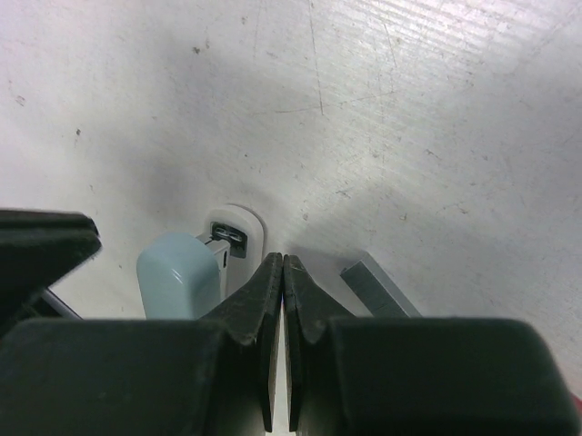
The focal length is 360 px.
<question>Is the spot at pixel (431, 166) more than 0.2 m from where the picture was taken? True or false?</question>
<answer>false</answer>
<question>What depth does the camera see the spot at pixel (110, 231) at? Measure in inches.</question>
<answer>8.4 in</answer>
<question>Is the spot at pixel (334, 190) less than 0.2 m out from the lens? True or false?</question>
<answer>true</answer>
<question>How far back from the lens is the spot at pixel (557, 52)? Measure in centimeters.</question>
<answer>9.7 cm</answer>
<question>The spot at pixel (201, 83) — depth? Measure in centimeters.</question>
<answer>15.3 cm</answer>
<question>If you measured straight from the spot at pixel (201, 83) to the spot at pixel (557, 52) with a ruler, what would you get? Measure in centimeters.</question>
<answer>12.5 cm</answer>
